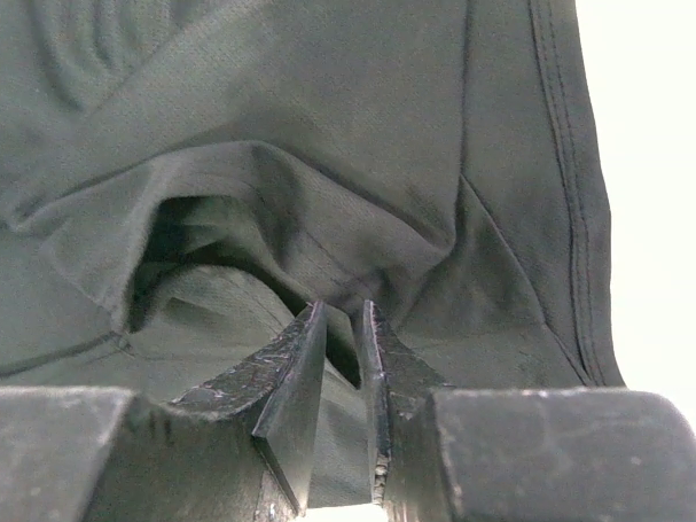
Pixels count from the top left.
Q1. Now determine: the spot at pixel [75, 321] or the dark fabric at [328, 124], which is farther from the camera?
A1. The spot at pixel [75, 321]

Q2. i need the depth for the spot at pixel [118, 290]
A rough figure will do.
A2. 15 cm

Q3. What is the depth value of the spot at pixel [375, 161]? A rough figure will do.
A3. 16 cm

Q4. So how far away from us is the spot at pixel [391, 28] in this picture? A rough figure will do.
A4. 14 cm

